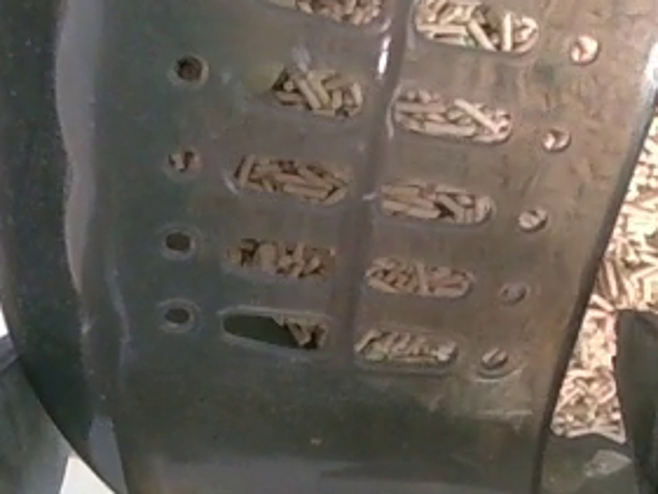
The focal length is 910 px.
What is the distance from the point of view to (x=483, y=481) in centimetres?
11.5

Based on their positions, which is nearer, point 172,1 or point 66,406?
point 172,1

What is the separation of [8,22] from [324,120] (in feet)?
0.107

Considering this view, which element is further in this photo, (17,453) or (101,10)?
(17,453)

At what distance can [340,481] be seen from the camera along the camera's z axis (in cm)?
11.6

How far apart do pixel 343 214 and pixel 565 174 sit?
0.077ft

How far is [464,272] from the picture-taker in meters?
0.099

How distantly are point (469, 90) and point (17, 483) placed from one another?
81 millimetres

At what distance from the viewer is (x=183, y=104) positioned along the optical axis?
9.0 centimetres

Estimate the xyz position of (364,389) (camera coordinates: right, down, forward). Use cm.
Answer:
(0.4, 1.7, 10.8)

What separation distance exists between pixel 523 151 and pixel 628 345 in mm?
64

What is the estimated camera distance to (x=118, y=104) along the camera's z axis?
0.297ft

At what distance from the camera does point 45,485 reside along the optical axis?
0.135m

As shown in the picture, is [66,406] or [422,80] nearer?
[422,80]

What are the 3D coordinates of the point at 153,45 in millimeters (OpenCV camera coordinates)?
(-17, -19, 87)

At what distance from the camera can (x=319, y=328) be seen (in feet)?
0.342

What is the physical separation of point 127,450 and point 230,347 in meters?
0.022

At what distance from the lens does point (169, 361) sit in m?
0.108

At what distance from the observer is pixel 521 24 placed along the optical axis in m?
0.085

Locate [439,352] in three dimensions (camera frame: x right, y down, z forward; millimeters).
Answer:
(13, 12, 105)
